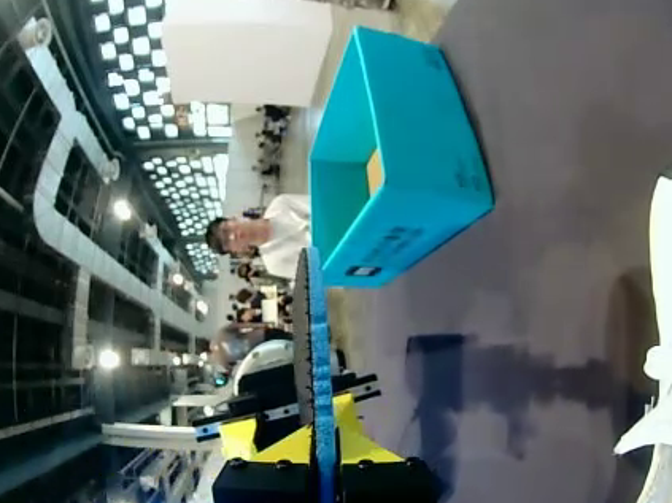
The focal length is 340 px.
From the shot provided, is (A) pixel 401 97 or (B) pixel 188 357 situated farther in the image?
(B) pixel 188 357

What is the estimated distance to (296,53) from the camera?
4.82 metres

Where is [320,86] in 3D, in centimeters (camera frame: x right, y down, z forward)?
(-24.7, -283.0, 519.5)

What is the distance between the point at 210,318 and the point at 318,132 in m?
7.42

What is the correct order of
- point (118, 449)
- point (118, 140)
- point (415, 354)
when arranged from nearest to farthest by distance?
1. point (415, 354)
2. point (118, 449)
3. point (118, 140)

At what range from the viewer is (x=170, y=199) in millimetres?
7246

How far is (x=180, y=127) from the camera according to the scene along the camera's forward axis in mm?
6531

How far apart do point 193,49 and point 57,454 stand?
714.7cm

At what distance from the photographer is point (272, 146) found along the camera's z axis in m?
7.13

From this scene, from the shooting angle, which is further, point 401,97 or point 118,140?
point 118,140

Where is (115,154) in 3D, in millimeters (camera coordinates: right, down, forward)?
(-4873, -2391, 6125)

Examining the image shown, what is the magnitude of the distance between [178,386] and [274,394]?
816.0cm

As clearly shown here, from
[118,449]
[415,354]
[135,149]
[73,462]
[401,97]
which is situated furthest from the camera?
[135,149]

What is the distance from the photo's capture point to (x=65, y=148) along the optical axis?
14.803 ft

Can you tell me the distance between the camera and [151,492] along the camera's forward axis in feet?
17.33

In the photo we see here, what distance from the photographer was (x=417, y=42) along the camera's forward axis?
0.43m

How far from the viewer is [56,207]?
4512mm

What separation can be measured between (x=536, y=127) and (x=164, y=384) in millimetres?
8410

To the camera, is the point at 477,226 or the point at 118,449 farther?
the point at 118,449

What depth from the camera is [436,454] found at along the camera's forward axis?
409 millimetres

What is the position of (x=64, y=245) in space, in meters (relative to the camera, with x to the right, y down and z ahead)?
(-4.767, -0.338, 4.487)

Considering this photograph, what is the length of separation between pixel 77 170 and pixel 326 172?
6742 millimetres

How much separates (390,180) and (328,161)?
452 millimetres
